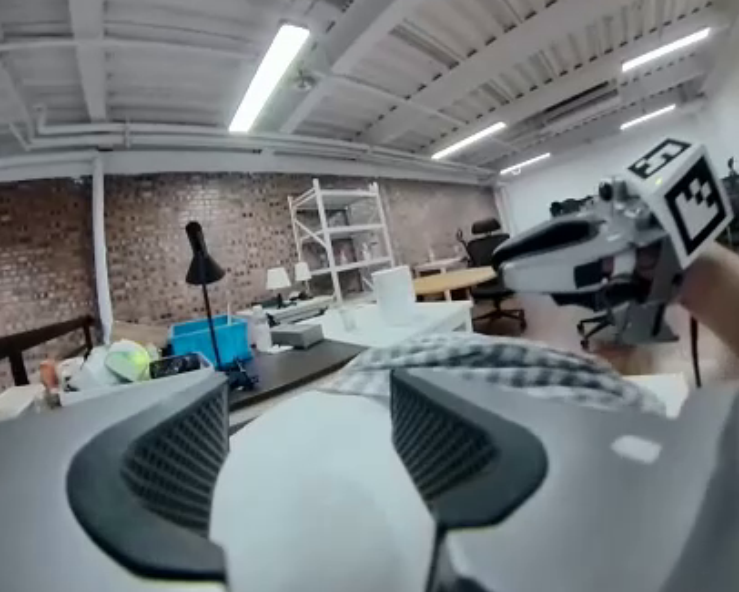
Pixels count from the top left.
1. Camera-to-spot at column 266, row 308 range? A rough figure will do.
234 centimeters
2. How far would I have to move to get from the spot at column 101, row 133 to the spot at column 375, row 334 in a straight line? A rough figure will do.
282 centimeters
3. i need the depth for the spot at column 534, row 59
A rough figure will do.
247 centimeters
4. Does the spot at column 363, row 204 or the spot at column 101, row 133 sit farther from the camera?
the spot at column 363, row 204
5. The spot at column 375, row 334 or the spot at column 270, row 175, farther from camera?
the spot at column 270, row 175
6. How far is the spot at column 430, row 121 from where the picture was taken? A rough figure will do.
370 centimeters
